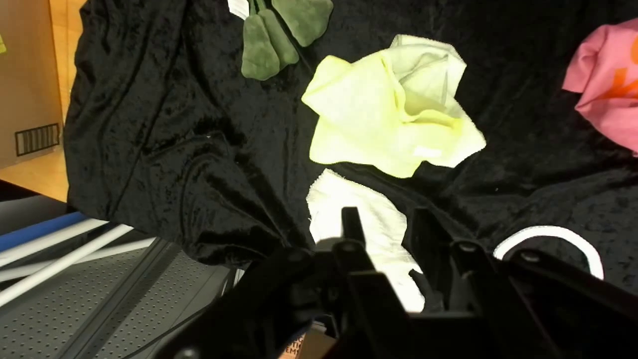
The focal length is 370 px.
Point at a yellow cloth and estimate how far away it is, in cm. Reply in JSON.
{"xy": [395, 123], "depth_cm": 42.2}
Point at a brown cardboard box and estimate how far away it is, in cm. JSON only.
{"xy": [30, 95], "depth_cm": 54.1}
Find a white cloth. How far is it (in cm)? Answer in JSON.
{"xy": [335, 193], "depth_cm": 52.8}
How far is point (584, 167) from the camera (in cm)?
48.0
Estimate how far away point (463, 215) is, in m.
0.530
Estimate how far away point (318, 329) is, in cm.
109.4
